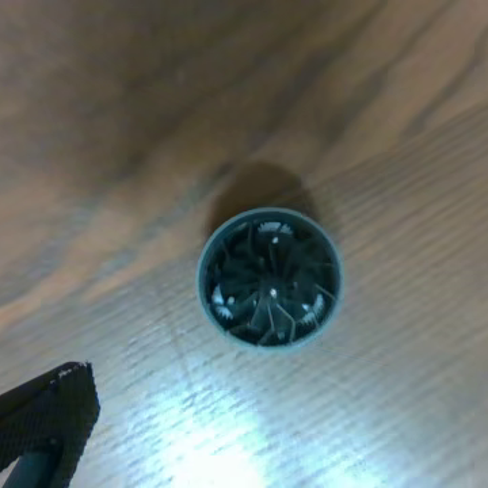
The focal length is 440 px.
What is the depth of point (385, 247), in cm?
17.8
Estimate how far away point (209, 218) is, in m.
0.169
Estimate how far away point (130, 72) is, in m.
0.160
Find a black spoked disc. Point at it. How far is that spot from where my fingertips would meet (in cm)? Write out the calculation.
Where the fingertips would meet: at (296, 403), depth ≈ 9.5 cm
Black spoked disc: at (269, 266), depth ≈ 14.9 cm
Forward = object depth - fingertip depth = 14.9 - 9.5 = 5.4 cm
Right of the fingertips ≈ -0.9 cm
Down from the fingertips ≈ -2.7 cm
Total distance = sqrt(forward^2 + right^2 + down^2) = sqrt(5.4^2 + (-0.9)^2 + (-2.7)^2) = 6.1 cm
